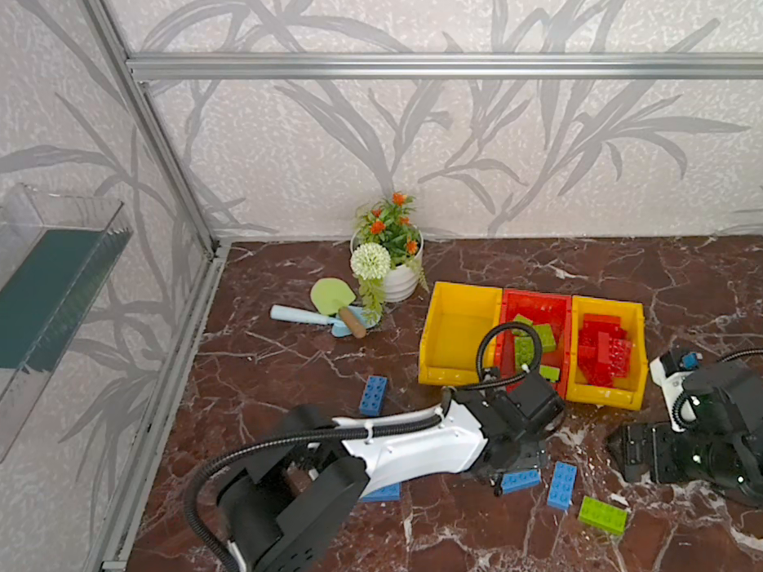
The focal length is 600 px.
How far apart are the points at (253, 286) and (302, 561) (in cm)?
77.0
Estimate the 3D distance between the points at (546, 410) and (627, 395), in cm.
27.8
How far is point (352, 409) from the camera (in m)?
0.99
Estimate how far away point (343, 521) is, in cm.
48.9
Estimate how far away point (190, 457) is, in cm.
93.8
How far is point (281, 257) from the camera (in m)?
1.21
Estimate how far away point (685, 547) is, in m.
0.85
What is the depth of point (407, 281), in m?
1.08
